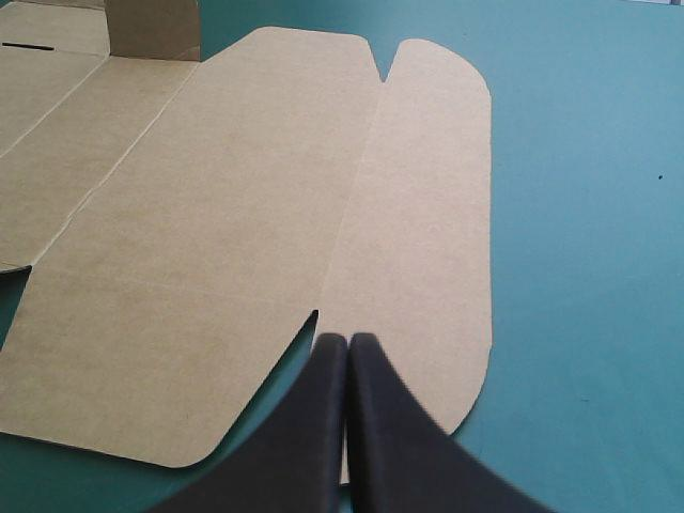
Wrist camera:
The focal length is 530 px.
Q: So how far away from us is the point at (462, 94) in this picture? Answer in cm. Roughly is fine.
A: 49 centimeters.
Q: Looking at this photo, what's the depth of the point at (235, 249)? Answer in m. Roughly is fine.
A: The depth is 0.34 meters.
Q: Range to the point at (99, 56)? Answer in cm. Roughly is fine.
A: 51 centimeters.
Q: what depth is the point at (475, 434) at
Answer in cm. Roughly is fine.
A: Roughly 26 centimeters from the viewpoint.
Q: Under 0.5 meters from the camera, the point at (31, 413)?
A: Yes.
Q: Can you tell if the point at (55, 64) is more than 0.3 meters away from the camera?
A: Yes.
